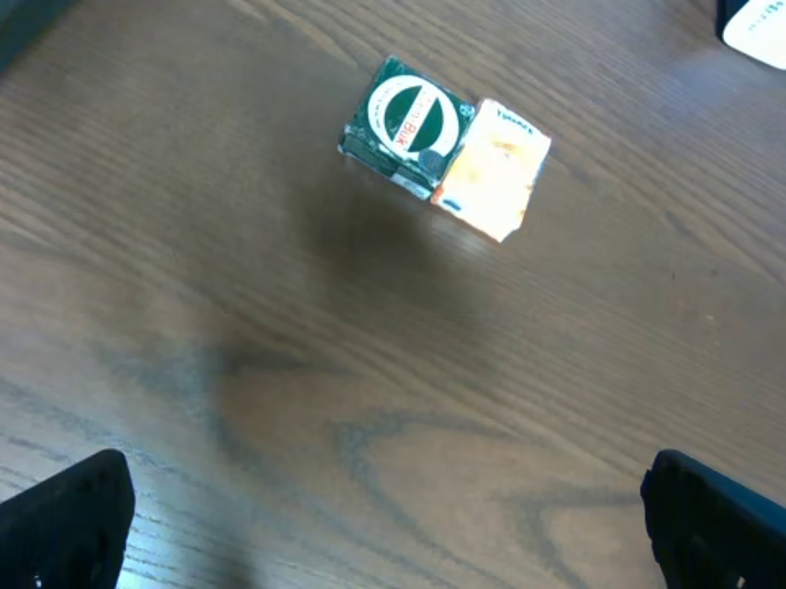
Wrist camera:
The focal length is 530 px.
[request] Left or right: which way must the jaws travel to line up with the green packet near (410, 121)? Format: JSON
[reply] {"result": "right"}
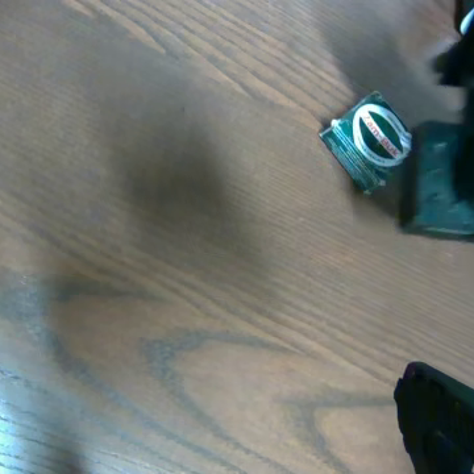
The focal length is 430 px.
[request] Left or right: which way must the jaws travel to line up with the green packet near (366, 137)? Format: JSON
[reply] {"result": "right"}
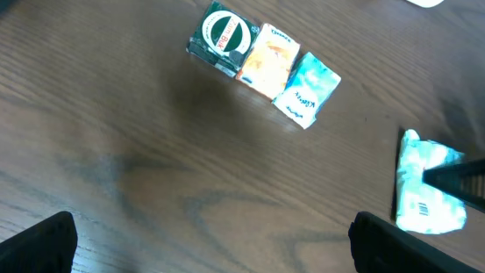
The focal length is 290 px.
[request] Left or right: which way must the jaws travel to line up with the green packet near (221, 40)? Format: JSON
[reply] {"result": "right"}
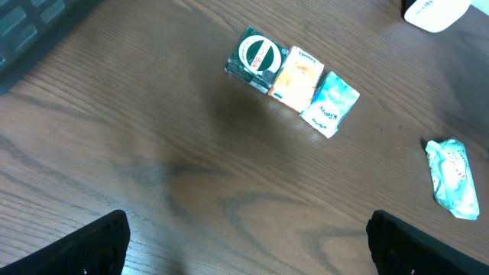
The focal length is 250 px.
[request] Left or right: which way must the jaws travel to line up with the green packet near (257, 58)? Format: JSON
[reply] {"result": "right"}
